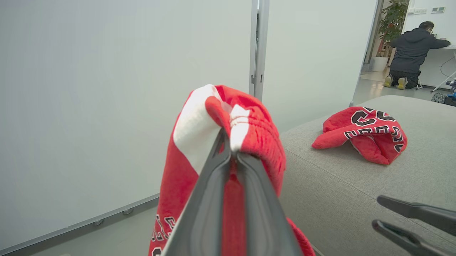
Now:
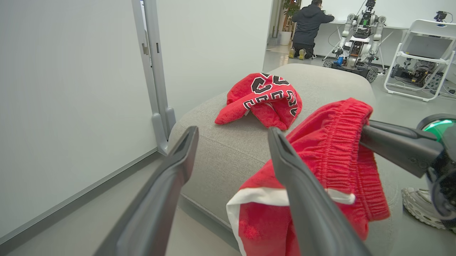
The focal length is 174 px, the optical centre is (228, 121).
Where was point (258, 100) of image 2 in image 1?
[361, 132]
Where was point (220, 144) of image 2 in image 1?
[316, 166]
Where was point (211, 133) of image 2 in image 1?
[307, 155]
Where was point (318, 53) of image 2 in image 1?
[425, 82]
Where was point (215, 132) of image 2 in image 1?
[311, 155]
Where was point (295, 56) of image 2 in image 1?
[392, 85]
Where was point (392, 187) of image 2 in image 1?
out of view
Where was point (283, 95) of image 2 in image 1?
[389, 130]
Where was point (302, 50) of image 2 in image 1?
[403, 78]
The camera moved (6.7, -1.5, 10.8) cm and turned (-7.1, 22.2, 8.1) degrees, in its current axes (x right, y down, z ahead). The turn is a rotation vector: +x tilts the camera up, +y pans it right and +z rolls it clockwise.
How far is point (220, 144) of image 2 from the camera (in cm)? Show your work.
Match in image 1: (316, 166)
Lens distortion: small
With the camera's turn undone = (316, 166) rotated by (7.1, -22.2, -8.1) degrees = (245, 133)
Parallax in x = 245 - 220 = 25 px
Pixels from centre = 245 - 228 = 17 px
Depth = (focal length * move right - pixels from centre * move ahead) / parallax = (174 * 6.7 - 17 * 10.8) / 25 = (1165.8 - 183.6) / 25 = 982.2 / 25 = 39.3 cm
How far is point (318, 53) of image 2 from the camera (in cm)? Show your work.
Match in image 1: (425, 82)
Lens distortion: too large to triangulate
Estimated depth: about 372.2 cm
